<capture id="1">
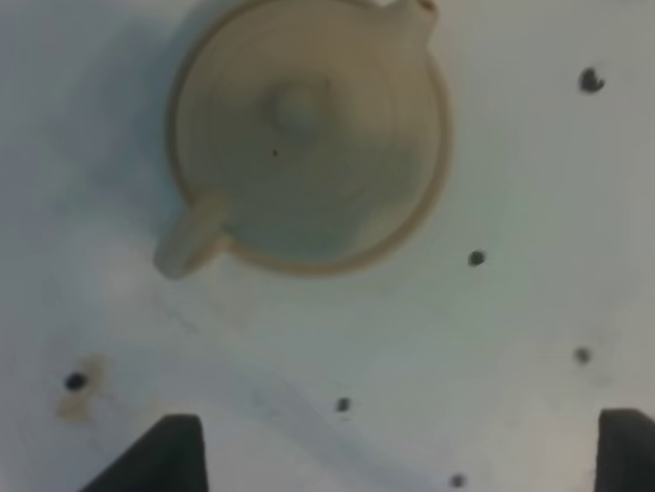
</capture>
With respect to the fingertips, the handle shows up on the left side of the frame.
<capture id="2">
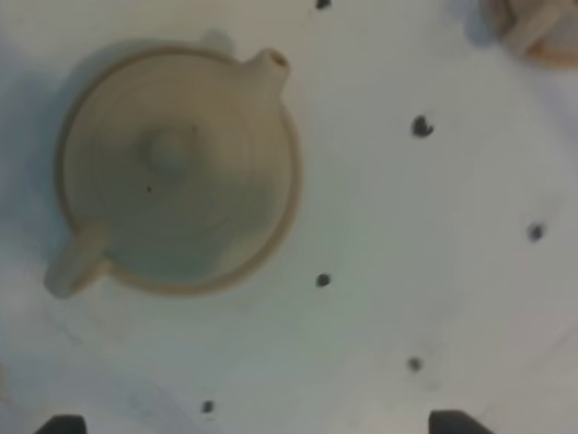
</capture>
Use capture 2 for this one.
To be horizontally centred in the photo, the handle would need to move right.
